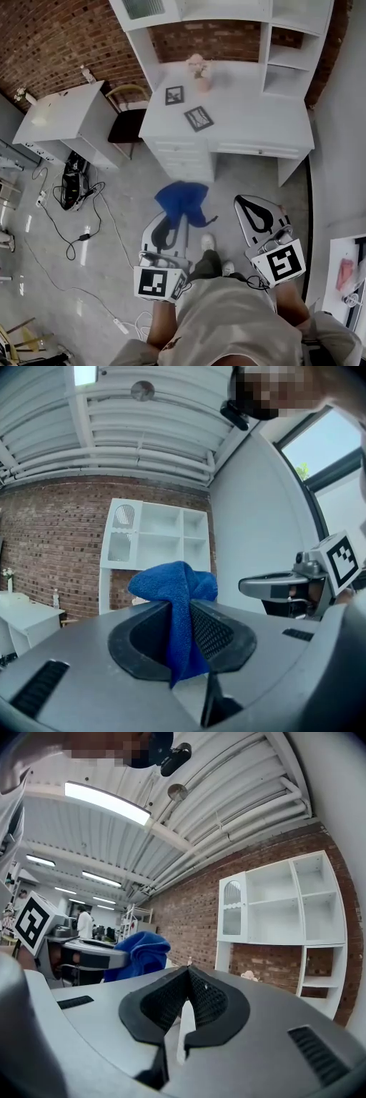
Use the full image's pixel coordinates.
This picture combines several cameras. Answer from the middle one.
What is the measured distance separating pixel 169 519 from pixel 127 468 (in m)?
0.911

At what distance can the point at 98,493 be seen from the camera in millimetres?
1091

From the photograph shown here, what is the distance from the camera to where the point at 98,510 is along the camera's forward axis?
3.503 feet

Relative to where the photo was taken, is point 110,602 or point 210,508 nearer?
point 110,602

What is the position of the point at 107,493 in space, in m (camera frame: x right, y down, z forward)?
(-0.966, -0.718, 1.137)

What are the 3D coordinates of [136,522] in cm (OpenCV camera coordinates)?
(-40.8, -23.3, 89.5)

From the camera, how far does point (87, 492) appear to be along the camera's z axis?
1.042 metres

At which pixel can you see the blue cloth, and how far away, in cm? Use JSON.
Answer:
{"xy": [174, 588], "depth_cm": 10.6}

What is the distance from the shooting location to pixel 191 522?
4.445ft

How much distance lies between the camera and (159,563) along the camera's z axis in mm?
1147

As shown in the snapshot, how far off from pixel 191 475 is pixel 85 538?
1518mm

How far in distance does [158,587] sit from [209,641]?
2.75 inches

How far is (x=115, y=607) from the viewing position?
959 mm

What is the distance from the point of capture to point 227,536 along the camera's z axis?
4.449 ft

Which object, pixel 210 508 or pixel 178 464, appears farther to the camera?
pixel 210 508

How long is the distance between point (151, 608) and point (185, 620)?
0.040 meters

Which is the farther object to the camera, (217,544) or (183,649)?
(217,544)

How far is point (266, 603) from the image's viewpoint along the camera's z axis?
0.140m
